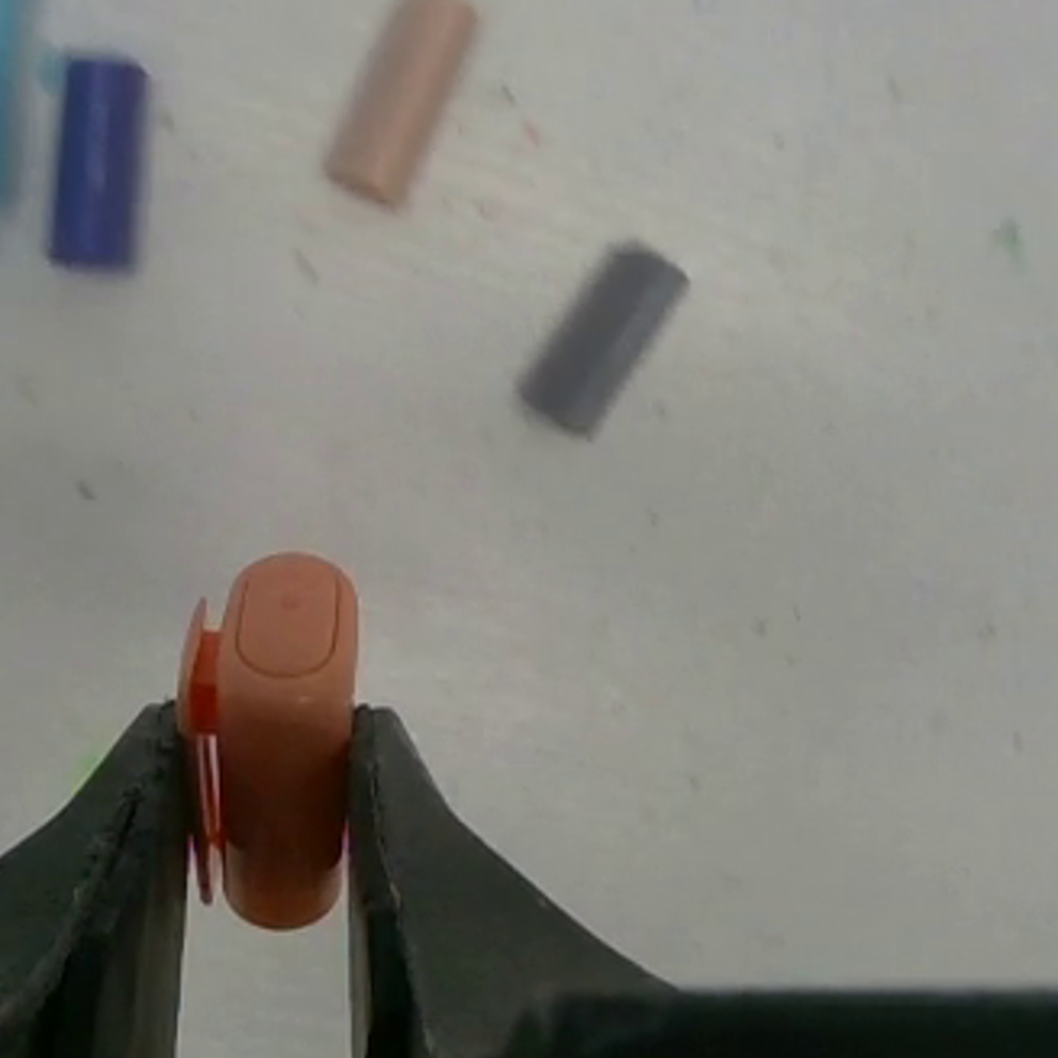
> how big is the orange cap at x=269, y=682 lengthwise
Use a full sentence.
The longest side of the orange cap at x=269, y=682 is approximately 0.040 m.
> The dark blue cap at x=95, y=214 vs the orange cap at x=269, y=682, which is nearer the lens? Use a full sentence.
For the dark blue cap at x=95, y=214 versus the orange cap at x=269, y=682, closer to the camera is the orange cap.
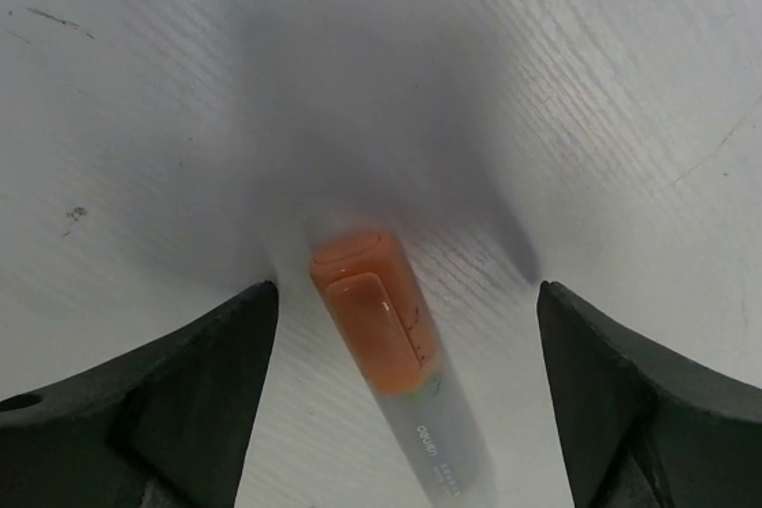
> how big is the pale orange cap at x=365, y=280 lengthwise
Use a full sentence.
The longest side of the pale orange cap at x=365, y=280 is approximately 0.047 m.
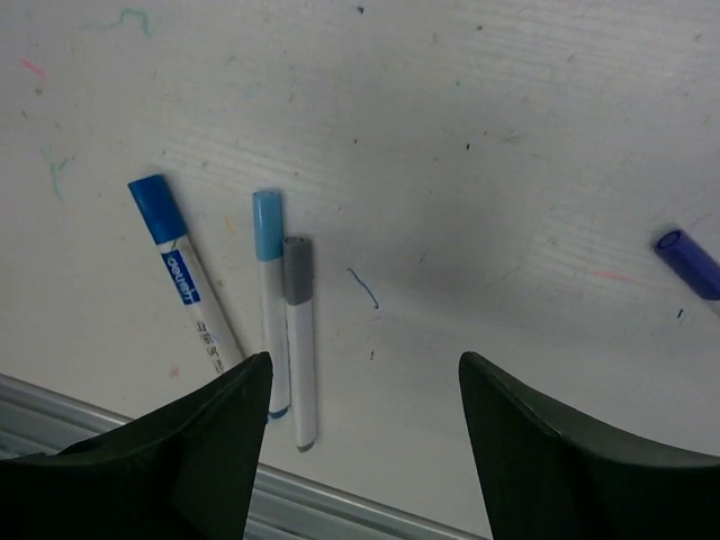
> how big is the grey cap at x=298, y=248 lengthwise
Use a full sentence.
The longest side of the grey cap at x=298, y=248 is approximately 0.033 m.
